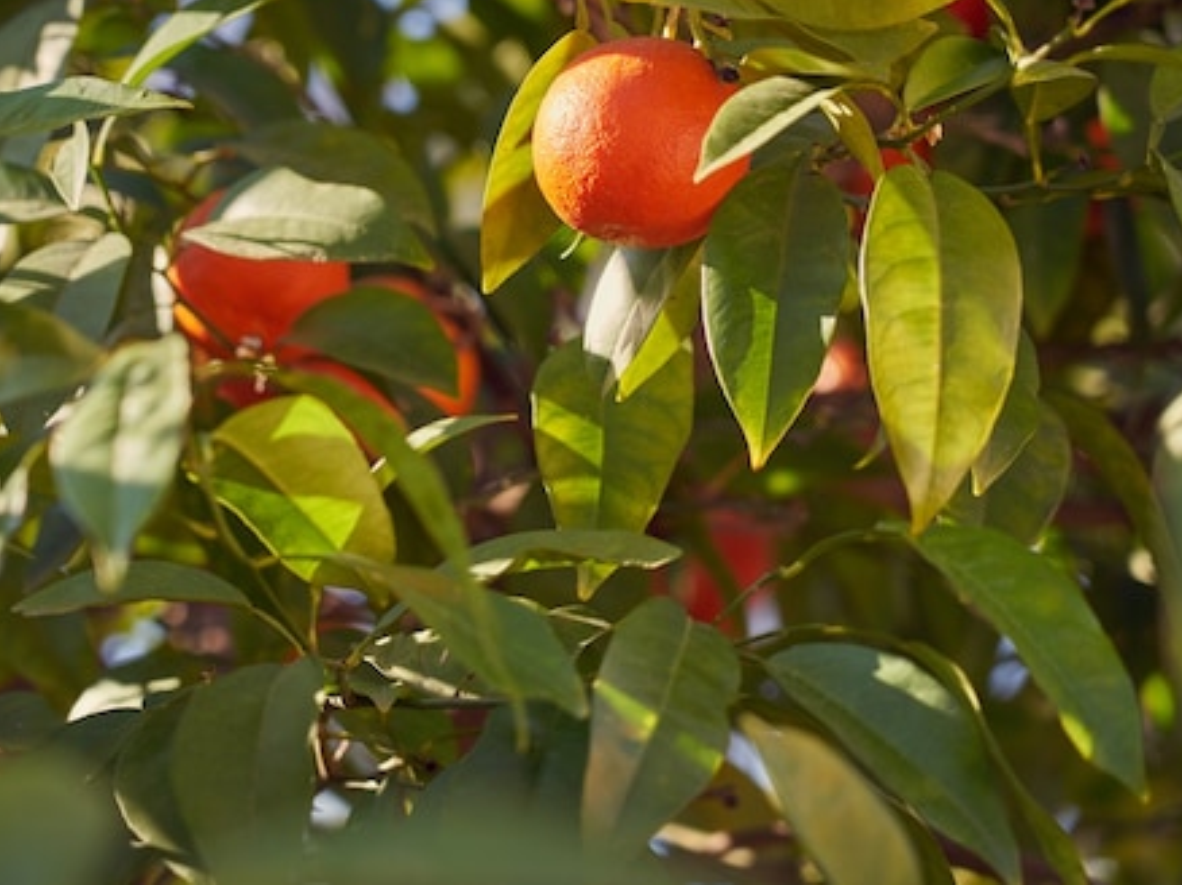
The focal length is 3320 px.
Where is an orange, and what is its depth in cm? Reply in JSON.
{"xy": [632, 144], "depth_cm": 107.6}
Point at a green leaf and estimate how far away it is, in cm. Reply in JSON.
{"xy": [937, 327], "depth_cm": 100.6}
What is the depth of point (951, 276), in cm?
102.0
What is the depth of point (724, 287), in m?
1.078
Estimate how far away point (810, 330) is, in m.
1.066
